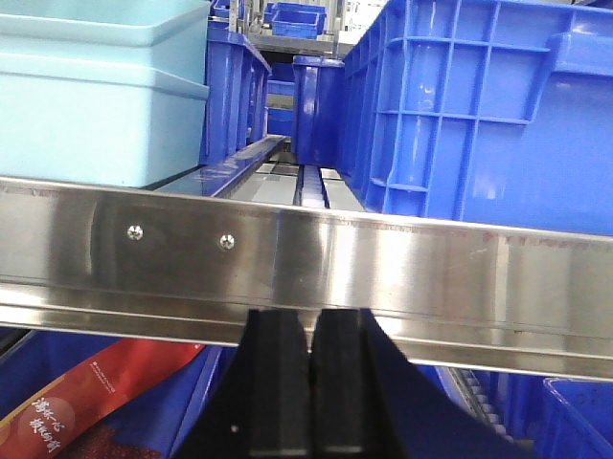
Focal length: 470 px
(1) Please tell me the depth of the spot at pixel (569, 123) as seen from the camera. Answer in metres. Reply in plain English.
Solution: The spot at pixel (569, 123) appears at a camera distance of 0.339 metres.
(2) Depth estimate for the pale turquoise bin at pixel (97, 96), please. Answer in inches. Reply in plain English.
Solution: From the lens, the pale turquoise bin at pixel (97, 96) is about 15.0 inches away.
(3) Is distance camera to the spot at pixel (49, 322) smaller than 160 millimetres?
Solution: no
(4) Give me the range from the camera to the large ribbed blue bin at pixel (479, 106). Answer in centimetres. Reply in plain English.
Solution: The large ribbed blue bin at pixel (479, 106) appears at a camera distance of 33.2 centimetres.
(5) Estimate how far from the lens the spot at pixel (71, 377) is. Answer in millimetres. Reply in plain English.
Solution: The spot at pixel (71, 377) appears at a camera distance of 754 millimetres.
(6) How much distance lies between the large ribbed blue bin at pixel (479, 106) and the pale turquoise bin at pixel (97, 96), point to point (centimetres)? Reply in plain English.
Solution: The direct distance between the large ribbed blue bin at pixel (479, 106) and the pale turquoise bin at pixel (97, 96) works out to 29.3 centimetres.
